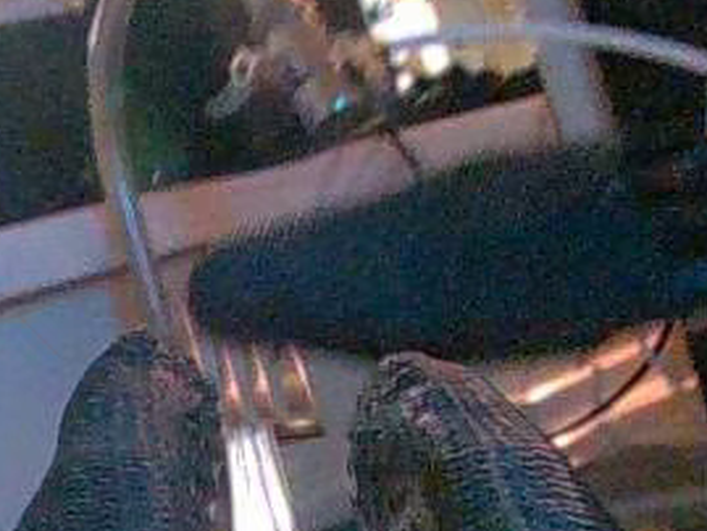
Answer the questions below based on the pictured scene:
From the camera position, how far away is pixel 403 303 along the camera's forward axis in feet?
0.53

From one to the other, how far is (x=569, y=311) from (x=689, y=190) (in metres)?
0.03

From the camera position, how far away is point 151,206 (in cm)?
58.9

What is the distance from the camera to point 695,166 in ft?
0.58

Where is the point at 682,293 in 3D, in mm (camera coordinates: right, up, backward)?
(51, -5, -177)

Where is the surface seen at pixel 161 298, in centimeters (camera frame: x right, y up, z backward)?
(-10.1, -1.8, -56.1)

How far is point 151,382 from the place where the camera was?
0.284 ft

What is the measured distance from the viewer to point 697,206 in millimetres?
176

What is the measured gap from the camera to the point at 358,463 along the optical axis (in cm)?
9.4

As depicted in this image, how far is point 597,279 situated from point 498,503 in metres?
0.10

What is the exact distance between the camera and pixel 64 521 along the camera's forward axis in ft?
0.22

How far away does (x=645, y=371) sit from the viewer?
0.80 meters

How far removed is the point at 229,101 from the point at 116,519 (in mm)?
369

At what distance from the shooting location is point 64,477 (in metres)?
0.07

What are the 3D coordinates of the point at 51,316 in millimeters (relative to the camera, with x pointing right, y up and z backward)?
(-166, -28, -574)

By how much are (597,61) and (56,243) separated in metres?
0.32
